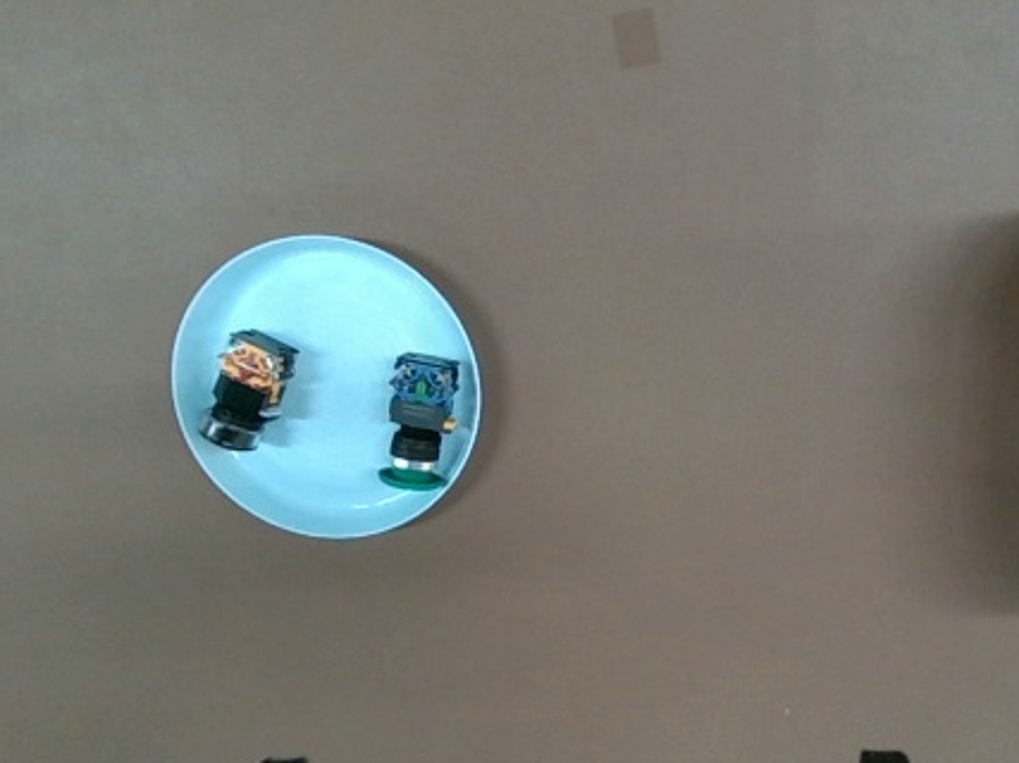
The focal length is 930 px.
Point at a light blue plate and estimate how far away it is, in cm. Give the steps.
Pixel: (337, 299)
Opposite edges: (173, 387), (478, 387)
Size in the image = 478 - 173 = 305 px
Actual size ~ 18.2 cm
Distance = focal length * actual size / size in the image = 930 * 18.2 / 305 = 55.5 cm
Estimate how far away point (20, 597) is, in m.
0.599
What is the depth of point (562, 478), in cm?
57.8
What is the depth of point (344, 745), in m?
0.623
